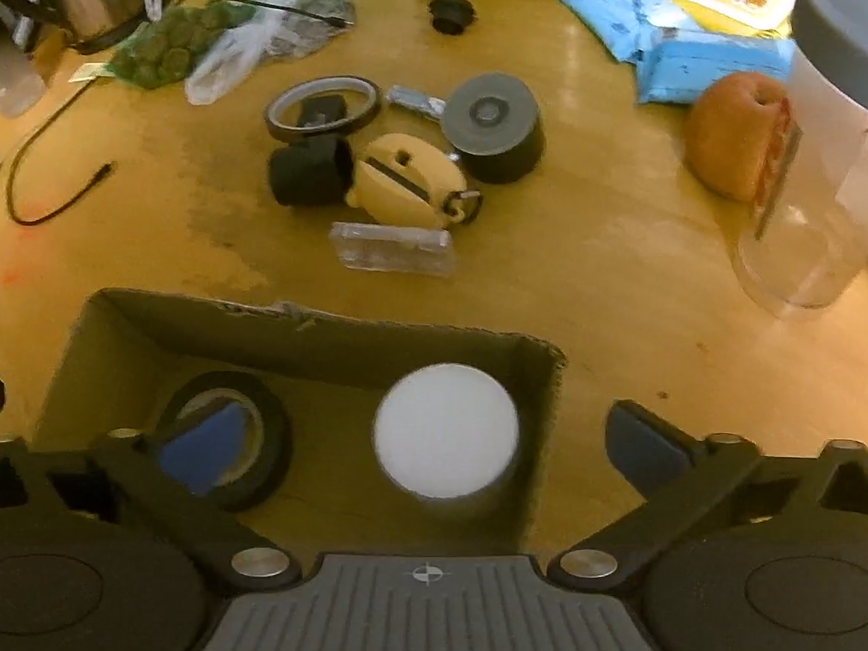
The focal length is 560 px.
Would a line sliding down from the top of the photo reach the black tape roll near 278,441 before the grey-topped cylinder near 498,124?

no

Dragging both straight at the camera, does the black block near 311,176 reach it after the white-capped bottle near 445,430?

yes

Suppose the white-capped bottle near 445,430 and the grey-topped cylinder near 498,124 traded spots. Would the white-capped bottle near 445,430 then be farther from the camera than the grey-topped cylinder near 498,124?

yes

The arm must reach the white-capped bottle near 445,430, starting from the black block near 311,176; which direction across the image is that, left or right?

right

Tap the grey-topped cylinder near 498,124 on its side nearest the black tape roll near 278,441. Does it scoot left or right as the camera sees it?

right

